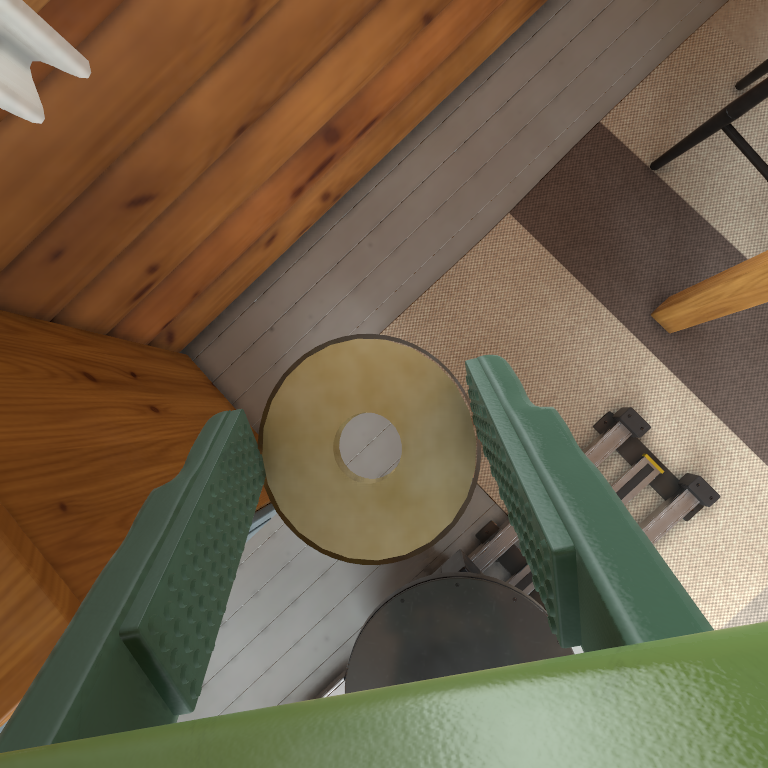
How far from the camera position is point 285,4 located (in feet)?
2.41

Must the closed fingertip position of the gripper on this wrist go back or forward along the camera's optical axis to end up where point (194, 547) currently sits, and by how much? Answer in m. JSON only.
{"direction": "back", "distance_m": 0.052}

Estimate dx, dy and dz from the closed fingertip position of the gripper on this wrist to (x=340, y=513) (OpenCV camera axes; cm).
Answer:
(-0.6, 3.0, -0.9)

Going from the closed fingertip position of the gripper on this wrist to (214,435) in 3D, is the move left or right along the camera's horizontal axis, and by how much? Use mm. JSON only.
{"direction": "left", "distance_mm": 36}

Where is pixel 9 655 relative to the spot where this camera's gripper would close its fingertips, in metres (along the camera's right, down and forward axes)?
(-0.336, 0.242, 0.303)

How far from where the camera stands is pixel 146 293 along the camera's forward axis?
1.03 metres

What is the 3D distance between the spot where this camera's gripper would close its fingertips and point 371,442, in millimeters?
1177

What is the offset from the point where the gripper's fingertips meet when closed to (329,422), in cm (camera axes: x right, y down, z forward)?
(-0.9, 0.5, -0.7)

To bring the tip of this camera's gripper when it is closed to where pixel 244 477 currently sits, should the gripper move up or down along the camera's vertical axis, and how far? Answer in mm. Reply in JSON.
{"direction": "down", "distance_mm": 18}

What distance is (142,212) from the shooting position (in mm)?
831

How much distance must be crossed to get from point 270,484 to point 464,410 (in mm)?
59

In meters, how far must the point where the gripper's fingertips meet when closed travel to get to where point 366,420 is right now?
1.18

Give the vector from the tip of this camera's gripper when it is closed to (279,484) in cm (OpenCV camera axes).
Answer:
(-2.3, 2.2, -0.7)

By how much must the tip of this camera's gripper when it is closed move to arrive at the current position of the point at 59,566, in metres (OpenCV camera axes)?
(-0.320, 0.177, 0.348)

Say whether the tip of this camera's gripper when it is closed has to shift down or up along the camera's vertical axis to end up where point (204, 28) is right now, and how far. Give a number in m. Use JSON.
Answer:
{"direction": "up", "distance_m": 0.478}

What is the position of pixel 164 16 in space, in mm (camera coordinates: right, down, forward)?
(-272, -456, 609)

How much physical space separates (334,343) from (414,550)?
0.06m

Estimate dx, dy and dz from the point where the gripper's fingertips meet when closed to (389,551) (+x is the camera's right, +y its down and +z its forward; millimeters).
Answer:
(8, 40, -10)

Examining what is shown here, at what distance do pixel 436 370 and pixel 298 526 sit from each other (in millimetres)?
58

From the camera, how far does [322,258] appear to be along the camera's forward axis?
135.3 centimetres
